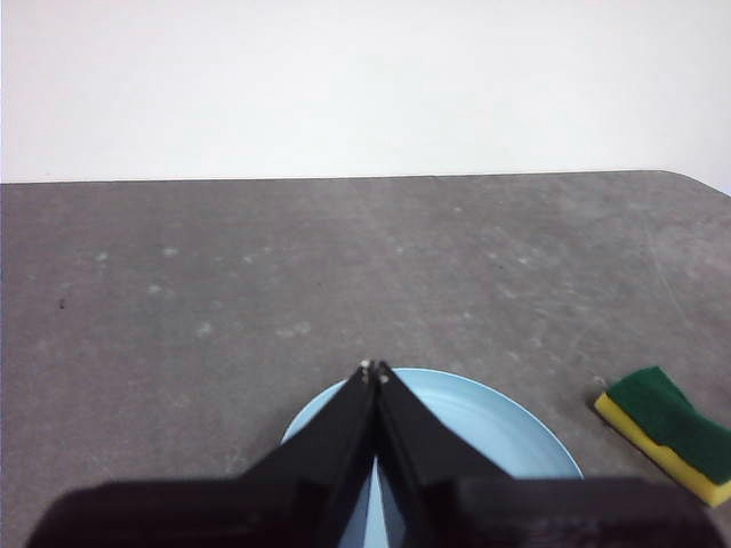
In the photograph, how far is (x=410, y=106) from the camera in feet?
2.566

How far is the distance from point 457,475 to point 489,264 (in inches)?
22.35

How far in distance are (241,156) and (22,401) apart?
1.474 ft

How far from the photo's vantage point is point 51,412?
36.0cm

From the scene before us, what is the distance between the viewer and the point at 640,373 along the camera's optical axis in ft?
1.377

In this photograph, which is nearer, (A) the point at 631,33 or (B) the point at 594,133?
(A) the point at 631,33

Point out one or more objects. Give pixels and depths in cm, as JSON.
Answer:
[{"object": "plate", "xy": [492, 429], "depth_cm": 39.0}]

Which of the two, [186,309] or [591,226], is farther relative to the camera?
[591,226]

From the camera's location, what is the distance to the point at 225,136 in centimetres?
70.7

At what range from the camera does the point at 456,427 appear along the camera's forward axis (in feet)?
1.284

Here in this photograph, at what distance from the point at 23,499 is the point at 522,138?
82.7cm

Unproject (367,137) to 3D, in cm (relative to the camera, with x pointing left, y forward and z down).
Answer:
(1.1, 78.3, -20.8)

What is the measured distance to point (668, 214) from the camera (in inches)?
33.98

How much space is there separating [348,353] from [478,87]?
534 millimetres

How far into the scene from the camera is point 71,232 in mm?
565

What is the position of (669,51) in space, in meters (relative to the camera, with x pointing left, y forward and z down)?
(-0.510, 0.899, -0.386)

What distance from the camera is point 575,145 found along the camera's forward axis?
3.074 feet

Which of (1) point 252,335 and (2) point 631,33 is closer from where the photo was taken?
(1) point 252,335
